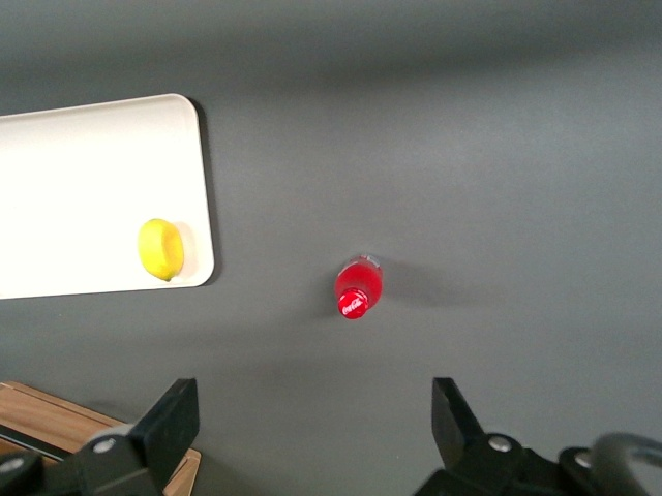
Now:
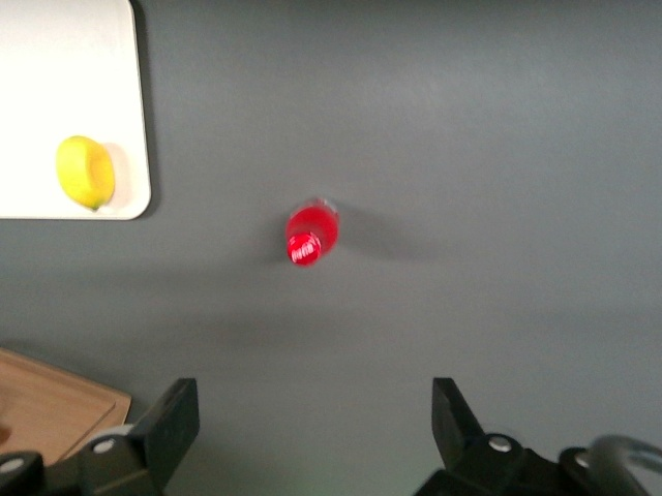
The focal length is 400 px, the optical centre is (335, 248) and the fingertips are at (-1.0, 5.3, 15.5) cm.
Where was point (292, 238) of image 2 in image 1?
[341, 294]
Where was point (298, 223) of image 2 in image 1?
[345, 280]
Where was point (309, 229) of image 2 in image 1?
[356, 285]
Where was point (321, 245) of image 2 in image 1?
[367, 298]
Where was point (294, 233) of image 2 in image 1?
[342, 289]
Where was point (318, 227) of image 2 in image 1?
[363, 283]
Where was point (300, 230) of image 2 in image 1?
[348, 287]
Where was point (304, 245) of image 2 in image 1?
[352, 299]
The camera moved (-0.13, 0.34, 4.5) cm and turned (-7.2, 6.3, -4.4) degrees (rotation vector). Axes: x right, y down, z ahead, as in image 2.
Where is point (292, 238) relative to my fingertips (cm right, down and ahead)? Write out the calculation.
In image 1: (341, 294)
Lens distortion: small
Corrected for the turn = (341, 294) rotated by (7.2, -6.3, 4.4) degrees = (295, 242)
Parallax in y = 242 - 238 = 4 px, too small to triangulate
Estimated depth ≈ 37.2 cm
Right of the camera = (x - centre x) × depth / focal length = (292 - 335) × 37.2 / 400 = -4.0 cm
Down from the camera = (y - centre y) × depth / focal length = (238 - 248) × 37.2 / 400 = -0.9 cm
Offset = (right, down, depth) - fingertips = (-4.0, -0.9, 37.2) - (-1.0, 5.3, 15.5) = (-3.0, -6.2, 21.7) cm
Is that point where the fingertips would close? no
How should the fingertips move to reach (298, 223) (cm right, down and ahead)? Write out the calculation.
In image 1: (345, 280)
Lens distortion: small
Corrected for the turn = (345, 280) rotated by (7.2, -6.3, 4.4) degrees = (300, 229)
Parallax in y = 229 - 223 = 6 px, too small to triangulate
Estimated depth ≈ 40.3 cm
Right of the camera = (x - centre x) × depth / focal length = (298 - 335) × 40.3 / 400 = -3.7 cm
Down from the camera = (y - centre y) × depth / focal length = (223 - 248) × 40.3 / 400 = -2.5 cm
Offset = (right, down, depth) - fingertips = (-3.7, -2.5, 40.3) - (-1.0, 5.3, 15.5) = (-2.7, -7.8, 24.8) cm
Is that point where the fingertips would close? no
